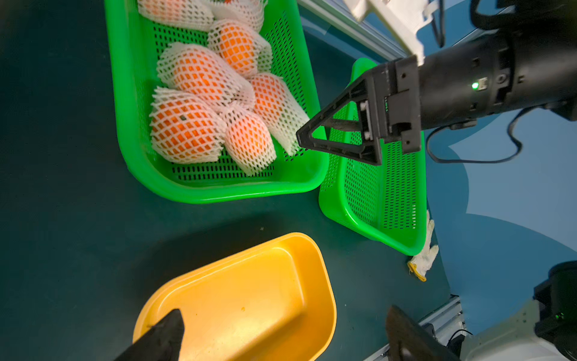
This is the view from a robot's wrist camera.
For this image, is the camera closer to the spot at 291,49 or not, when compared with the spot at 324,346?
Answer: no
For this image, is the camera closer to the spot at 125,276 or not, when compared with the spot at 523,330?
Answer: yes
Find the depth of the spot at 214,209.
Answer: approx. 0.304 metres
